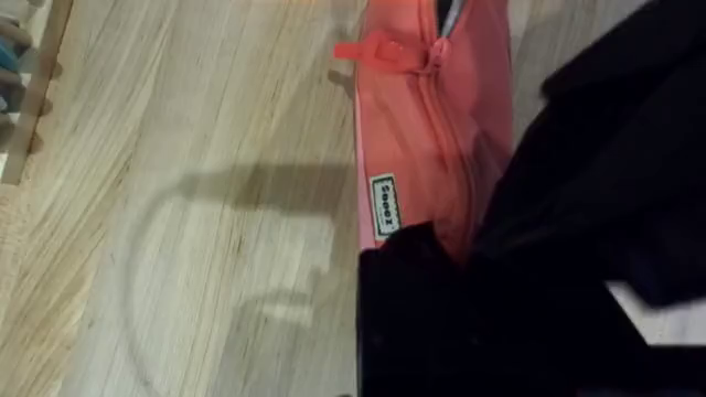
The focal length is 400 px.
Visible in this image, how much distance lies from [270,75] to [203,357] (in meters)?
0.187

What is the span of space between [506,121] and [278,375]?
203 mm

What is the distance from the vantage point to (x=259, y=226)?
0.260 m

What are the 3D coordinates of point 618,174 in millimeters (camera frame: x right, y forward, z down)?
(59, 89, -6)

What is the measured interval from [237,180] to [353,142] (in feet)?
0.260

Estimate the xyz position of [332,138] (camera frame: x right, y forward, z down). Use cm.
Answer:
(-1.1, 26.5, -4.2)

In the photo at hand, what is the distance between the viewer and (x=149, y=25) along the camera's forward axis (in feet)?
0.863

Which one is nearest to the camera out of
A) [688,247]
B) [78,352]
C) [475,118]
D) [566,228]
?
[688,247]

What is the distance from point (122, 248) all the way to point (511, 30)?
294mm

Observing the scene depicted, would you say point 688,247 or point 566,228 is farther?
point 566,228

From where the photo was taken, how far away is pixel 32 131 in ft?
0.836

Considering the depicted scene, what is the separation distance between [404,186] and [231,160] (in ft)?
0.383

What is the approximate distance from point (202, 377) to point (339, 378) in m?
0.086

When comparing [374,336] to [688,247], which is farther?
[374,336]

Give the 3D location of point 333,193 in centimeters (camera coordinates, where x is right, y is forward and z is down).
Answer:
(-1.1, 26.3, -0.6)

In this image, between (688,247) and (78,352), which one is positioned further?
(78,352)

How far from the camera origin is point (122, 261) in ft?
0.837

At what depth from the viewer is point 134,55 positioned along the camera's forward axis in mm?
262

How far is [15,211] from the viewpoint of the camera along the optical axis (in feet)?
0.832

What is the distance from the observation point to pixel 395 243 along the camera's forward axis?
172mm

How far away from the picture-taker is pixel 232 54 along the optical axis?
0.264 m

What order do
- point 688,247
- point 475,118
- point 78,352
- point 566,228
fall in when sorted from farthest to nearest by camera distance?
point 78,352, point 475,118, point 566,228, point 688,247

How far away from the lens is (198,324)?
25.5cm
